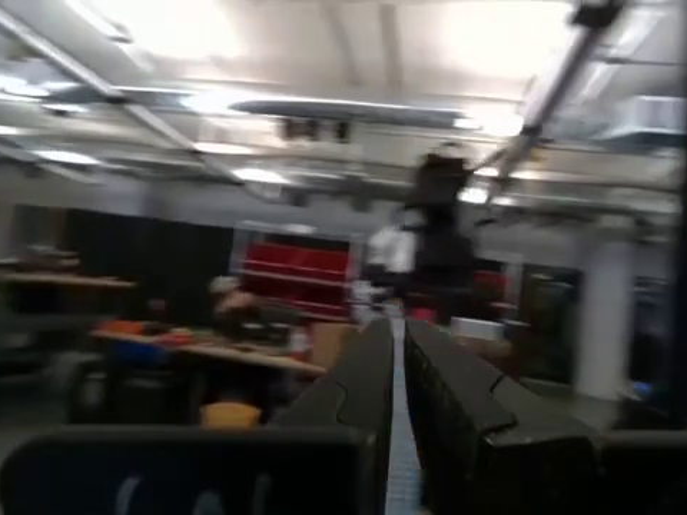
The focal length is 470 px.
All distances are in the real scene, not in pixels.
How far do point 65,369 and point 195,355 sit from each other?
179.5 centimetres

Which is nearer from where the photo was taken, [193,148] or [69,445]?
[69,445]

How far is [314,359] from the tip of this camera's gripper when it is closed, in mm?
2791

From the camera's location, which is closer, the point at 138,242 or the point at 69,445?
the point at 69,445

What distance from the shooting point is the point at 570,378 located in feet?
15.80

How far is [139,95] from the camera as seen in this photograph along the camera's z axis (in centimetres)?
432.6

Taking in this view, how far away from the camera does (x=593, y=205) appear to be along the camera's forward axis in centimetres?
493.6

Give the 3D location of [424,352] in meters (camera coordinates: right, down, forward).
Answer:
(0.015, 0.018, 0.085)

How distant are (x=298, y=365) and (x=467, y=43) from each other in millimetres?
2585

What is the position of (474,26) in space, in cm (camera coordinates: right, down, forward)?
(92.0, -162.1, 321.3)

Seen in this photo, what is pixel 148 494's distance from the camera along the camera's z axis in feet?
0.12

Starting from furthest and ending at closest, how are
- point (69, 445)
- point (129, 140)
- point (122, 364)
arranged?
point (129, 140) → point (122, 364) → point (69, 445)

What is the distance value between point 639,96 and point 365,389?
4085mm

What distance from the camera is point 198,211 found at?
17.401 ft

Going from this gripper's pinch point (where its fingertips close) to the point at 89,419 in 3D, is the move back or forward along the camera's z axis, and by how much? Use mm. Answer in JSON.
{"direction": "forward", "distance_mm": 2789}

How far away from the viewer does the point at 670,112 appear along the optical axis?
328.7 cm

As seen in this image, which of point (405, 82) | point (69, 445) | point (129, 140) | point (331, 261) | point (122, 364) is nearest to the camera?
point (69, 445)

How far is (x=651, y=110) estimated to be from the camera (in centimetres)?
332.4

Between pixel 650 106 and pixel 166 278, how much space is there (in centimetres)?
451.6

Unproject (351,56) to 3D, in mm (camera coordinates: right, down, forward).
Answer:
(67, -1623, 3749)

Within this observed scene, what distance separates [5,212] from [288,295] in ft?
10.51

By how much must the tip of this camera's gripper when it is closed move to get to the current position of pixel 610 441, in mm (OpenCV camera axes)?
(6, -6, -74)

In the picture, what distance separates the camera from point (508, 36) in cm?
325.1

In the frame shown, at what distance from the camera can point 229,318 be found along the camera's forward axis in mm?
3313

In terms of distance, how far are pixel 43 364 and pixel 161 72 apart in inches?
109.63

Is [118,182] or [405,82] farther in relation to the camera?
[118,182]

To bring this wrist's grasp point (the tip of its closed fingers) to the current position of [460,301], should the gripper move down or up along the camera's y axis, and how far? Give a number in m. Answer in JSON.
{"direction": "down", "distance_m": 0.036}
